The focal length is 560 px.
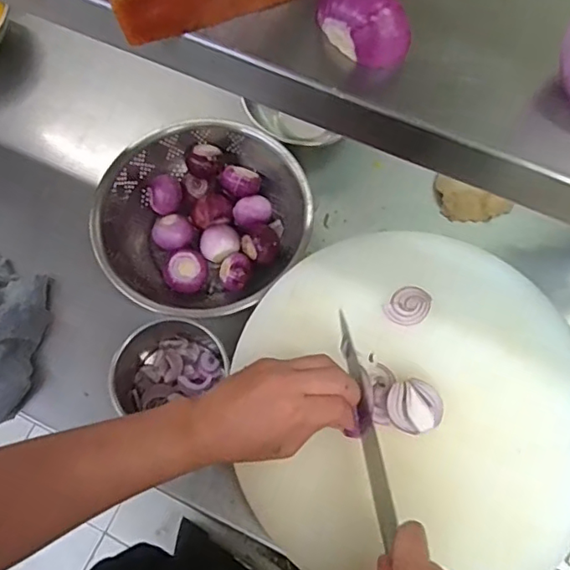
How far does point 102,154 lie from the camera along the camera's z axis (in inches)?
30.49

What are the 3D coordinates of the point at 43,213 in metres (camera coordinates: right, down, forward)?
(-0.316, -0.095, 0.725)

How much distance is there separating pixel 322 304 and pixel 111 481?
268mm

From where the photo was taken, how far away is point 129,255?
687 mm

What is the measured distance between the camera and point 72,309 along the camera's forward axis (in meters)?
0.701

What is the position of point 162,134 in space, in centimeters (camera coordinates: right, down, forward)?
(-14.8, -18.3, 66.7)

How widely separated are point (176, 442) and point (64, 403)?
26.4 centimetres

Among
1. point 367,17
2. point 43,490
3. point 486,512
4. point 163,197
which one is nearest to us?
point 367,17

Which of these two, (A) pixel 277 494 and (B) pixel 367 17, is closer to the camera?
(B) pixel 367 17

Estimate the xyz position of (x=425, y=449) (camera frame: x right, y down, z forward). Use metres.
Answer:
(0.135, 0.156, 0.548)

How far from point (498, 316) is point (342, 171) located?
1.075 feet

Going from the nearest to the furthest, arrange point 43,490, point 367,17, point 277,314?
point 367,17, point 43,490, point 277,314

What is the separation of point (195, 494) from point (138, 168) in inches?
15.53

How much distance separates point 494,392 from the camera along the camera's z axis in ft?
1.795

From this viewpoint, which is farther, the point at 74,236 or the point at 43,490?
the point at 74,236

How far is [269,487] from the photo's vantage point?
0.534 metres

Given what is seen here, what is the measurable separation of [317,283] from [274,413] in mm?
175

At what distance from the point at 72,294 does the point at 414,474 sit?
0.456 metres

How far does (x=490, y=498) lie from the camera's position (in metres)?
0.523

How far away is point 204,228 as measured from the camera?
2.275 ft

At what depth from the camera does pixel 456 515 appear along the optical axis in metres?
0.522

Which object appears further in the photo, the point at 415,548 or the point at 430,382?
the point at 430,382

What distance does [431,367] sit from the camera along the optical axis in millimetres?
570
